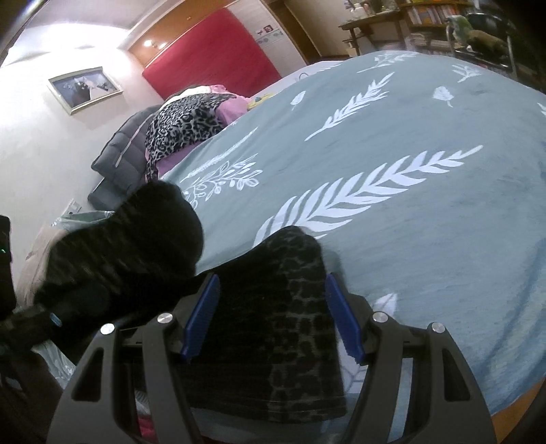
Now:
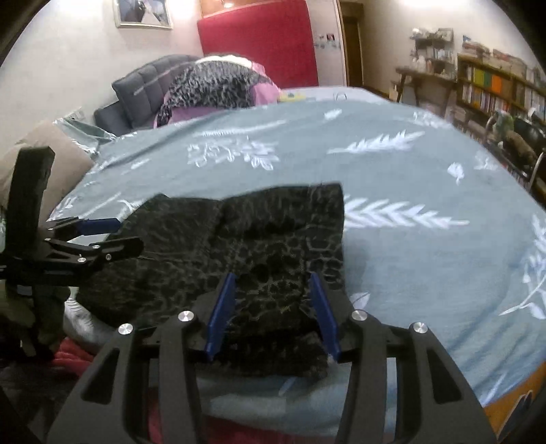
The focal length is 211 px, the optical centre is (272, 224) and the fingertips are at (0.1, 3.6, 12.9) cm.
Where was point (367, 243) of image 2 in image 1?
[379, 226]
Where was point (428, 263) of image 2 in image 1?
[456, 219]
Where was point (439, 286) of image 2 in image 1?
[478, 245]
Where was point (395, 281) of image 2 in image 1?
[423, 261]
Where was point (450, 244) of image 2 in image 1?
[472, 183]
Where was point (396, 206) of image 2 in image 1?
[396, 166]
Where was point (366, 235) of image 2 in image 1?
[375, 217]
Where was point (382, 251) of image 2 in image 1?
[399, 228]
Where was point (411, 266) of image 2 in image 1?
[438, 231]
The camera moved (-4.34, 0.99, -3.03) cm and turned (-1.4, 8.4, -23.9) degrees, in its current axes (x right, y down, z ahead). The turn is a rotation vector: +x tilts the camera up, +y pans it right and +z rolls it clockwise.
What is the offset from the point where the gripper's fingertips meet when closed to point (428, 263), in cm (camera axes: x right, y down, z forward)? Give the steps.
Match in image 1: (456, 219)
Lens distortion: large, but it mostly cancels out here
With the camera's turn undone = (456, 219) rotated by (1.4, -8.4, 23.9) degrees = (397, 276)
Parallax in x = 397 - 428 = -31 px
Pixels from centre = 397 - 272 = 125 px
Depth = (focal length · move right - pixels from centre · move ahead) / parallax = (211 · (-4.34) - 125 · (-3.03)) / (-31) = (-915.74 - (-378.75)) / (-31) = -536.99 / (-31) = 17.3 cm
Right of the camera ≈ 16.4 cm
Down from the camera ≈ 4.1 cm
Offset = (right, down, depth) - fingertips = (16.4, 4.1, 17.3) - (0.1, 3.6, 12.9) = (16.3, 0.5, 4.4) cm
Between the fingers? no
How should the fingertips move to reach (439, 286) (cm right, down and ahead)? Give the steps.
Match in image 1: (478, 245)
Lens distortion: large, but it mostly cancels out here
With the camera's turn undone = (478, 245) rotated by (1.4, -8.4, 23.9) degrees = (403, 304)
Parallax in x = 403 - 439 = -36 px
Pixels from centre = 403 - 272 = 131 px
Depth = (focal length · move right - pixels from centre · move ahead) / parallax = (211 · (-4.34) - 131 · (-3.03)) / (-36) = (-915.74 - (-396.93)) / (-36) = -518.81 / (-36) = 14.4 cm
Right of the camera ≈ 15.6 cm
Down from the camera ≈ 5.8 cm
Offset = (right, down, depth) - fingertips = (15.6, 5.8, 14.4) - (0.1, 3.6, 12.9) = (15.5, 2.2, 1.5) cm
Between the fingers? no
